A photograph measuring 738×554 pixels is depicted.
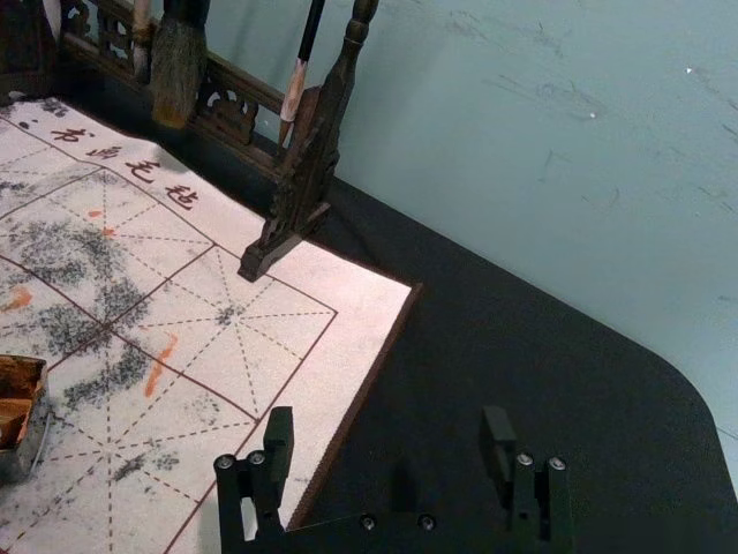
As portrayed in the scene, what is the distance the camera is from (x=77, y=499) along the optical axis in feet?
0.628

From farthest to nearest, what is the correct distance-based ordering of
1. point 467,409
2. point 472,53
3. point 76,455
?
point 472,53, point 467,409, point 76,455

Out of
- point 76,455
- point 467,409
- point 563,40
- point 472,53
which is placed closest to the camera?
point 76,455

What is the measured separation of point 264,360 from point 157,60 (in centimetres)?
19.7

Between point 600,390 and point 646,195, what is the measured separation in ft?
0.515

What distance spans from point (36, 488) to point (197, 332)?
0.103 metres

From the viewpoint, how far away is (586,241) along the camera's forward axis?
390 millimetres

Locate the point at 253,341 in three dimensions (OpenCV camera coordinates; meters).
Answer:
(-0.068, 0.039, 0.275)

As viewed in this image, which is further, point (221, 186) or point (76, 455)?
point (221, 186)

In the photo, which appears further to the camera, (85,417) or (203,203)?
(203,203)

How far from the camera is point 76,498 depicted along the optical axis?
7.55 inches

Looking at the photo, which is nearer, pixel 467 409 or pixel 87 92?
pixel 467 409

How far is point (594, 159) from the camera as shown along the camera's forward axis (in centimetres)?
35.5

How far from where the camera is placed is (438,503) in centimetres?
23.9

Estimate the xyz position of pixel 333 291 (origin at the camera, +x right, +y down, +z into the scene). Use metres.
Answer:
(-0.023, 0.010, 0.327)

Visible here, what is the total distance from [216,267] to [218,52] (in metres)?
0.243

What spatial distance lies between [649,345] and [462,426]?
247 mm

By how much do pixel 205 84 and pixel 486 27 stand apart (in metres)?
0.209

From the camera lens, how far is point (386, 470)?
9.58 inches

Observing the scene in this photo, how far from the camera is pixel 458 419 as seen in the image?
0.923 feet

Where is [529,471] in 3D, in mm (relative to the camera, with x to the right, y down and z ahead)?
(50, 59, 137)

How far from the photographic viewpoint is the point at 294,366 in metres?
0.273

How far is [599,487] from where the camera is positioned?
277mm
